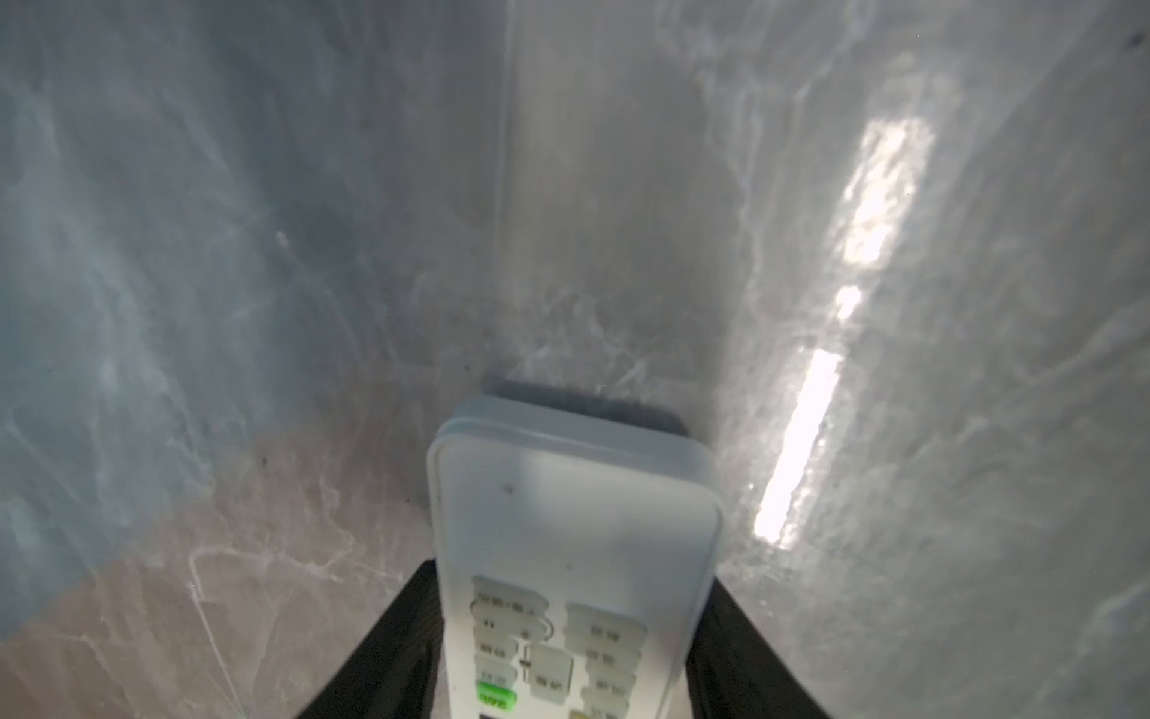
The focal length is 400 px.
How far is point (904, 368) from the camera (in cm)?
7.0
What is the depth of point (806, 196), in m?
0.063
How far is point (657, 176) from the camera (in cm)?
6.6
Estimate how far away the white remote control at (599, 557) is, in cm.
7.9
